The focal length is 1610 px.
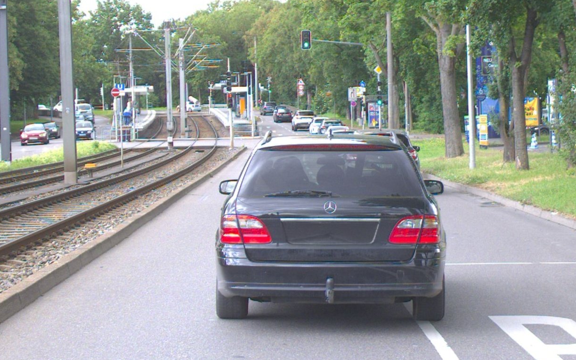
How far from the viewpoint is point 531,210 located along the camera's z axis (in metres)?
29.3

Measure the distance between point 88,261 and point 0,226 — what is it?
25.6 feet

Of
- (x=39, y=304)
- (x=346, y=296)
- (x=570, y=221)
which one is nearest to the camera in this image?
(x=346, y=296)

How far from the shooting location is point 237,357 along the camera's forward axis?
430 inches

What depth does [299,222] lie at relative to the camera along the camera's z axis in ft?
37.7

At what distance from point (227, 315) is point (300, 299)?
1047 mm

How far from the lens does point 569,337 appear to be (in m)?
12.0

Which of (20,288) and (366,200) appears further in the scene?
(20,288)

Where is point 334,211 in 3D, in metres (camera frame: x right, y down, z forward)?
(0.33, 0.23, 11.60)

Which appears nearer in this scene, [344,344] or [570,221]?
[344,344]

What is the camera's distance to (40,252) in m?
19.4

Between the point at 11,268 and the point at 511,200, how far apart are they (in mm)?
17452

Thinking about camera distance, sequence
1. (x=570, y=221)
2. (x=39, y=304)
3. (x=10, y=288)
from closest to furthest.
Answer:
1. (x=39, y=304)
2. (x=10, y=288)
3. (x=570, y=221)

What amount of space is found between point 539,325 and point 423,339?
48.4 inches

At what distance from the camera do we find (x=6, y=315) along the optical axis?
485 inches

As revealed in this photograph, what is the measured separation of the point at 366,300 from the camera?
11533 millimetres

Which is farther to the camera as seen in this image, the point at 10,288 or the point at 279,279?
the point at 10,288

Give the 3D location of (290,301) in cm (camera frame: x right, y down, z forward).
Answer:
(2, 86, 1151)

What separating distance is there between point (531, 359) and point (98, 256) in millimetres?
7680

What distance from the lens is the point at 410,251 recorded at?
454 inches

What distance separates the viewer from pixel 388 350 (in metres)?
11.4

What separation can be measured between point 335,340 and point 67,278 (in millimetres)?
4381

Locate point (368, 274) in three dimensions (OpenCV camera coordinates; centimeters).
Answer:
(57, 66, 1144)
